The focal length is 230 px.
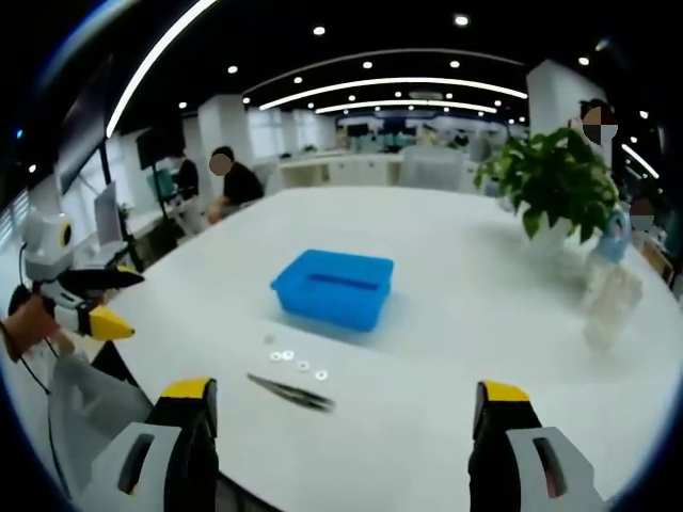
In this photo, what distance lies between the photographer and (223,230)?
2.468ft

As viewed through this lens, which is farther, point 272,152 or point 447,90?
point 272,152

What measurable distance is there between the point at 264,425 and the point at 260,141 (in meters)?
5.07

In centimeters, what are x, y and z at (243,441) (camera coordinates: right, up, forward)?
(-11.3, -18.9, 18.1)

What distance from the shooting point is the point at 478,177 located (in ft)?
1.60

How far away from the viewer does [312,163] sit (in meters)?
2.70

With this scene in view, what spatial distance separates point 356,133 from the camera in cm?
400.6

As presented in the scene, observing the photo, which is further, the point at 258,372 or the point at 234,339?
the point at 234,339

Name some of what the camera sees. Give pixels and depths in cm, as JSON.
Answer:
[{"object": "container", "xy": [332, 286], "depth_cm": 40.6}]

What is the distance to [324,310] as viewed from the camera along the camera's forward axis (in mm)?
323

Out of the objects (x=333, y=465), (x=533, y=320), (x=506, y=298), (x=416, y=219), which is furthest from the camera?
(x=416, y=219)

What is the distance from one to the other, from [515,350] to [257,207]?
105.3 cm

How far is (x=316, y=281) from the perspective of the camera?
0.42 m

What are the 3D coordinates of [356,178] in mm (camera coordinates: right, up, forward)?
(138, 1079, 2466)

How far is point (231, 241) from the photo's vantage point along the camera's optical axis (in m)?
0.65

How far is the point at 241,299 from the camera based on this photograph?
0.40 meters

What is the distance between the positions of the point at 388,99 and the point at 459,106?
1.64 metres

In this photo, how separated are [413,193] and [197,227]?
2.03 meters
